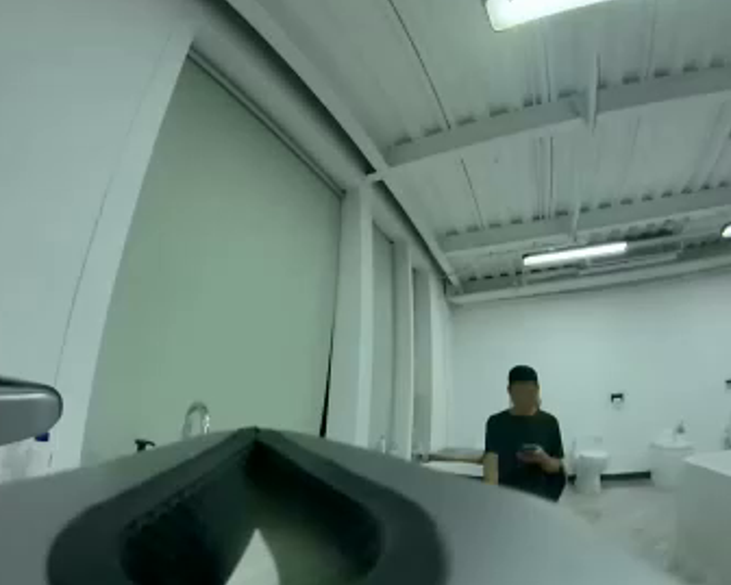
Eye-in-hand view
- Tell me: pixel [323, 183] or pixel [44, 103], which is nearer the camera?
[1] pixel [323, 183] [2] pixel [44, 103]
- [2]
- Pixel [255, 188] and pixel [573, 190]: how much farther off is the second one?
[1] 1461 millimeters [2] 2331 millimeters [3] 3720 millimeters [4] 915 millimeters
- [1]
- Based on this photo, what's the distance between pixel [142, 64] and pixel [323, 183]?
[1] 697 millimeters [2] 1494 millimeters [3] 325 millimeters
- [2]
